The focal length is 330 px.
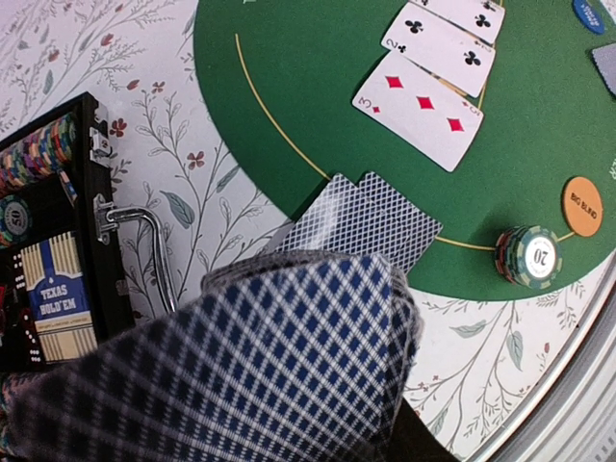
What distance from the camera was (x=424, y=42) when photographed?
21.8 centimetres

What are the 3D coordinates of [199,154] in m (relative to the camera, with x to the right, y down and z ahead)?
(-0.074, -0.051, 0.219)

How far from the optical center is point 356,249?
7.83 inches

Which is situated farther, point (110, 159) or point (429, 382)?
point (110, 159)

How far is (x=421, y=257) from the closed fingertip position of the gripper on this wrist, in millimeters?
139

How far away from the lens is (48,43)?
0.794 feet

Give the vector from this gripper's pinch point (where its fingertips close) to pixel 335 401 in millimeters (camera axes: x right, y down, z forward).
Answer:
(5, -20, -40)

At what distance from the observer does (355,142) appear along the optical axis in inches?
8.43

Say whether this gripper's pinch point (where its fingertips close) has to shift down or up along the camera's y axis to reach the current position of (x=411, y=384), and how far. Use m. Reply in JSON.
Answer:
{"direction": "down", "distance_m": 0.056}

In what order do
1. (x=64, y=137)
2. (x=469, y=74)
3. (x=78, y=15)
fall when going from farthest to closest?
(x=78, y=15) → (x=469, y=74) → (x=64, y=137)

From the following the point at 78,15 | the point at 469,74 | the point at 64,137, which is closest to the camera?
the point at 64,137

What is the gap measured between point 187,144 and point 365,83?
13.4 centimetres

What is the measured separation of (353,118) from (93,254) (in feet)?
0.65

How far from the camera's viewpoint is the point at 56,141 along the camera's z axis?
0.590 feet

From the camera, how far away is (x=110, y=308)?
0.607 ft

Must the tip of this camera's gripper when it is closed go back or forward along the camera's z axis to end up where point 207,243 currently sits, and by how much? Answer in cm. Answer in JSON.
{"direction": "forward", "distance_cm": 11.9}

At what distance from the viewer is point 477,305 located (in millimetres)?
202

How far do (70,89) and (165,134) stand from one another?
0.13 meters

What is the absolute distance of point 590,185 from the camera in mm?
201

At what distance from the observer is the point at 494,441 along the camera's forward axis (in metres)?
0.19

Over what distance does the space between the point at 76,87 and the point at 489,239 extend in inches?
14.43

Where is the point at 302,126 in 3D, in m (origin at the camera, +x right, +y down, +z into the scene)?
(-0.002, -0.068, 0.217)

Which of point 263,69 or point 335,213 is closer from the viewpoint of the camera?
point 335,213

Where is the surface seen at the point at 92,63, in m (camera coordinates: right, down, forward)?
(-0.197, -0.151, 0.234)

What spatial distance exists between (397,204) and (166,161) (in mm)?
164

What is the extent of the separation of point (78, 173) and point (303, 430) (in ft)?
0.71
